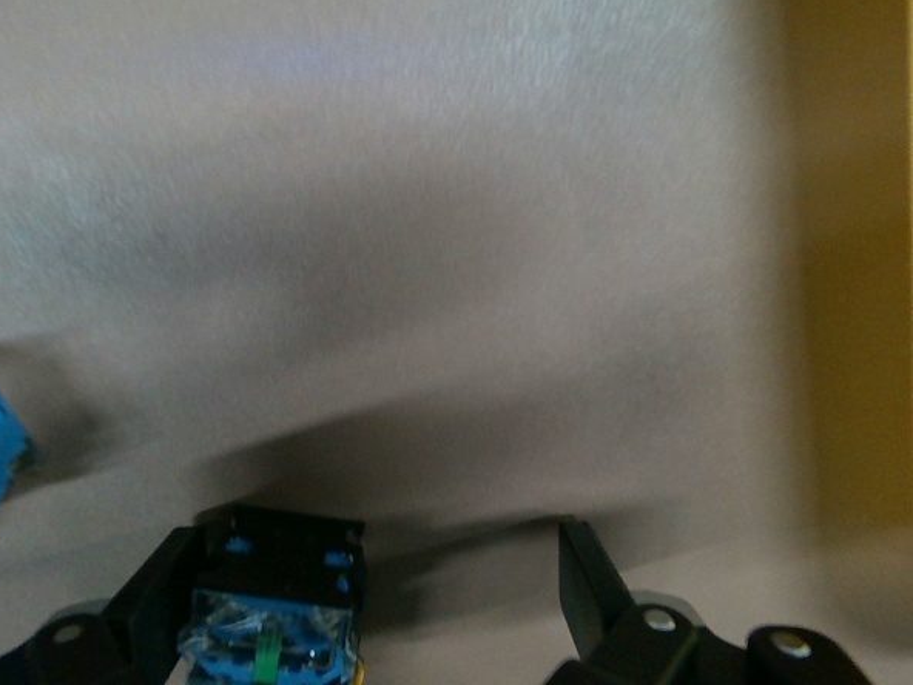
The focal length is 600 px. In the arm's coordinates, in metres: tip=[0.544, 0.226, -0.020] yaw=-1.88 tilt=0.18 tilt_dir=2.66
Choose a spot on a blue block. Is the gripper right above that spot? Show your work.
Blue block: pixel (273, 600)
Where the gripper would land: (383, 534)
Offset right in the image ≈ -0.018 m
Offset up in the image ≈ 0.016 m (measured parallel to the ground, though from here the point appears below the landing spot)
Image right, in the arm's axes = (cos(yaw), sin(yaw)) = (cos(-1.88), sin(-1.88)) = (-0.304, -0.953)
Image up, in the arm's axes = (-sin(yaw), cos(yaw)) = (0.953, -0.304)
Move = offset right × image right + offset up × image up = -0.018 × (-0.304, -0.953) + 0.016 × (0.953, -0.304) = (0.021, 0.012) m
Goal = tip + move = (0.544, 0.226) + (0.021, 0.012) = (0.565, 0.238) m
Distance to move = √(0.021² + 0.012²) = 0.024 m
Lined up (within 0.02 m)? 0.024 ≥ 0.02, so no
